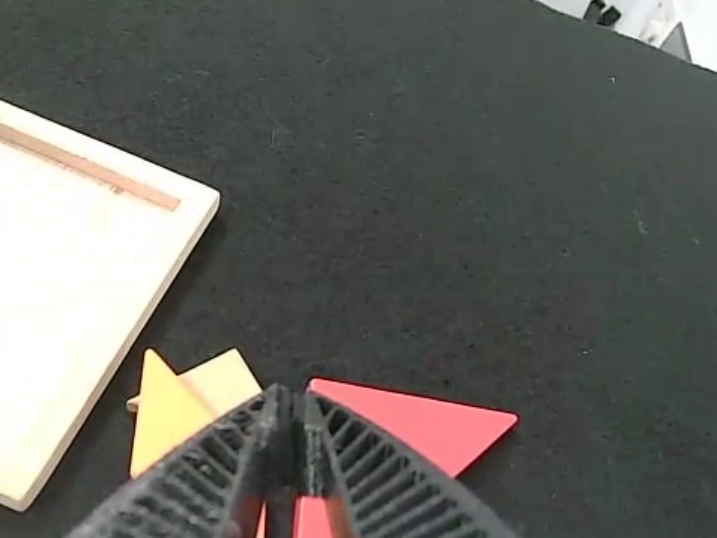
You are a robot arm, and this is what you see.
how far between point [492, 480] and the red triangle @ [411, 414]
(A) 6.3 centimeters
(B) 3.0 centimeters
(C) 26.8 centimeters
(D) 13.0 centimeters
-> B
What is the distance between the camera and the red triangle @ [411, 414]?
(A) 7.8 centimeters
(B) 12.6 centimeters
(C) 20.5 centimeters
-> C
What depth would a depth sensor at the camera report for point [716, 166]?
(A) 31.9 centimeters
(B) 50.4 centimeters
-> A
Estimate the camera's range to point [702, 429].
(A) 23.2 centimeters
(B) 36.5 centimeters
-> A
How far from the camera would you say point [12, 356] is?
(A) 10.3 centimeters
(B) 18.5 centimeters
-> B
